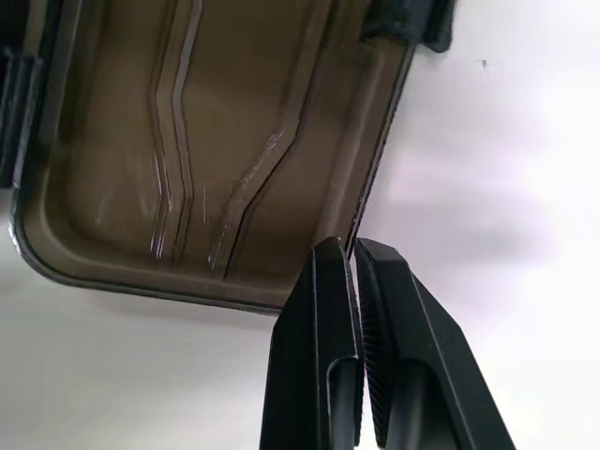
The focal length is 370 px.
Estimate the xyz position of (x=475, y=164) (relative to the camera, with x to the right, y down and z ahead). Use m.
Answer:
(0.062, -0.021, 0.128)

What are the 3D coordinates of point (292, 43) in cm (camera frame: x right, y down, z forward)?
(-0.1, -4.9, 10.0)

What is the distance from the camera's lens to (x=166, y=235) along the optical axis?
0.334ft

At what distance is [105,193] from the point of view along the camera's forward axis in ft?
0.321

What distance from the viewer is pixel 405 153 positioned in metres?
0.115

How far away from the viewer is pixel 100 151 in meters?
0.096

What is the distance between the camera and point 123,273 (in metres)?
0.097

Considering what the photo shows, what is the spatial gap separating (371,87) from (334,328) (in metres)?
0.073

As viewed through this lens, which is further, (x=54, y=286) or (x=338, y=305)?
(x=54, y=286)

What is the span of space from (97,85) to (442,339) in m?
0.097

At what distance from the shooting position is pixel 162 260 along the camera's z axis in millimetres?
102

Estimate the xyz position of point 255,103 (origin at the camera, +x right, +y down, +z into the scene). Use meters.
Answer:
(-0.011, -0.033, 0.102)

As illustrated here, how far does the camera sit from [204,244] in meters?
0.104

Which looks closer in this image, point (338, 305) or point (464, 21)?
point (338, 305)

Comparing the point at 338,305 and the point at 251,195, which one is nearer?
the point at 338,305

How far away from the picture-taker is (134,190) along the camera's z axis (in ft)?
0.325

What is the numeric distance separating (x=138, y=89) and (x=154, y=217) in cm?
3.3

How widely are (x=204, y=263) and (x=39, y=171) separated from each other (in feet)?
0.153

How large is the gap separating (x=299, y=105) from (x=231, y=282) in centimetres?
5.3

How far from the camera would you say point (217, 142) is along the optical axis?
0.101m

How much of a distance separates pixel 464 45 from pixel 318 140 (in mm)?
58
